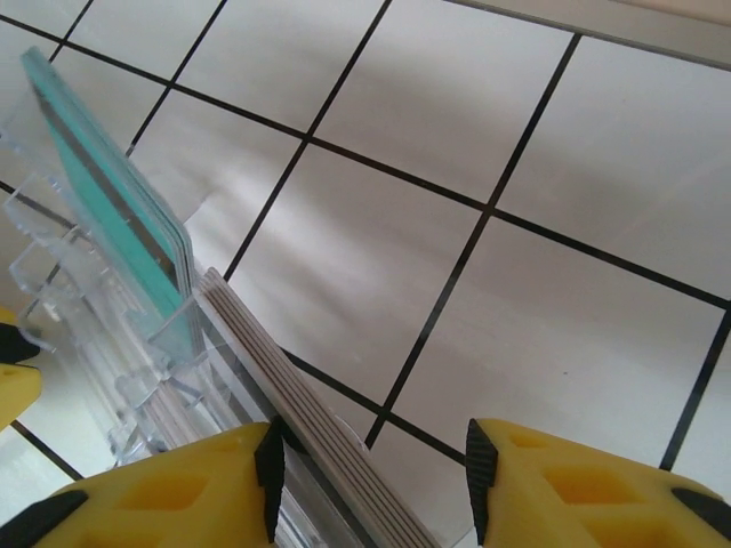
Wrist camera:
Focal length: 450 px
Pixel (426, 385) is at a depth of 19 centimetres.
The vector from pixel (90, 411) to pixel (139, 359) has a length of 4 centimetres.
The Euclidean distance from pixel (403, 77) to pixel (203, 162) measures 12 centimetres.
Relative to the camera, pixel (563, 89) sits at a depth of 21 centimetres.
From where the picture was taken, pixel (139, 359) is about 22 centimetres away.
